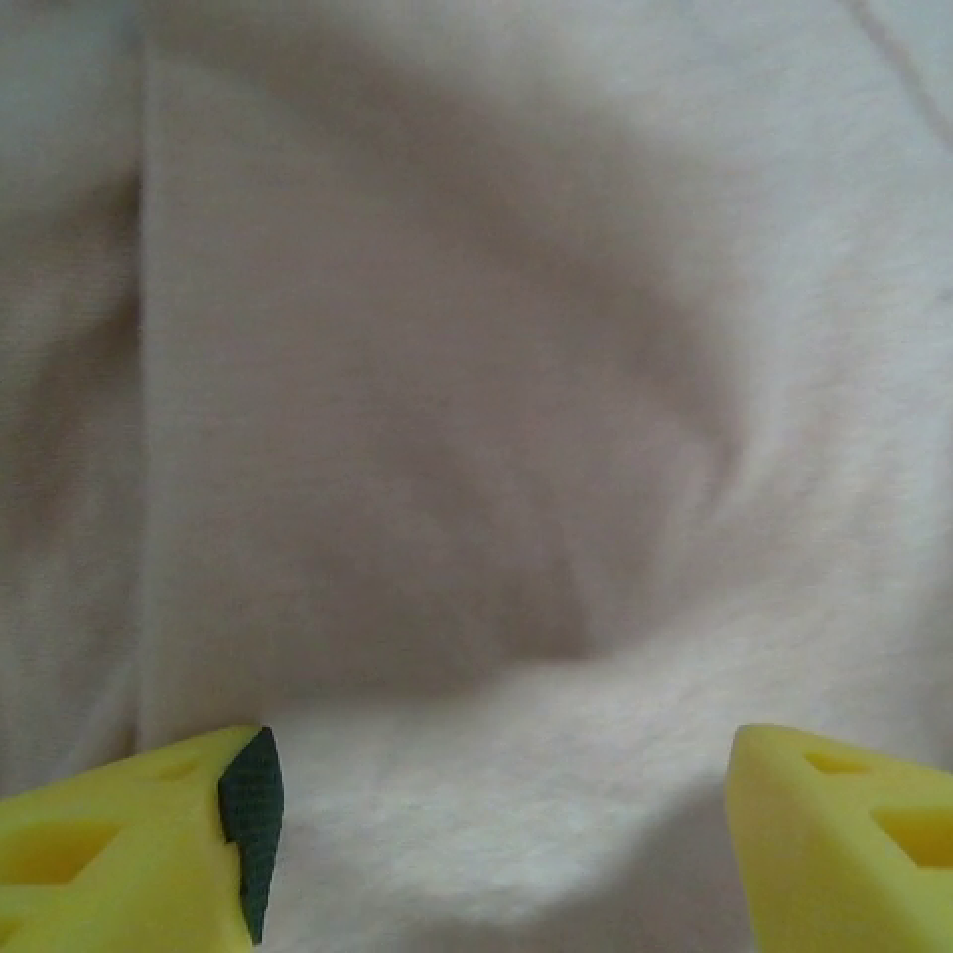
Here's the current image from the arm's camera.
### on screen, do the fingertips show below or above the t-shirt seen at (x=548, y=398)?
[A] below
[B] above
[A] below

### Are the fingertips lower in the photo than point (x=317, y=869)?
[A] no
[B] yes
[A] no

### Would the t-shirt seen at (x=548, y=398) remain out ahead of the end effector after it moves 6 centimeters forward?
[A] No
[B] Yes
[A] No

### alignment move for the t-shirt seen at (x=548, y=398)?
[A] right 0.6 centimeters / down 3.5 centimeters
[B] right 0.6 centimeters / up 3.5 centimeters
[B] right 0.6 centimeters / up 3.5 centimeters

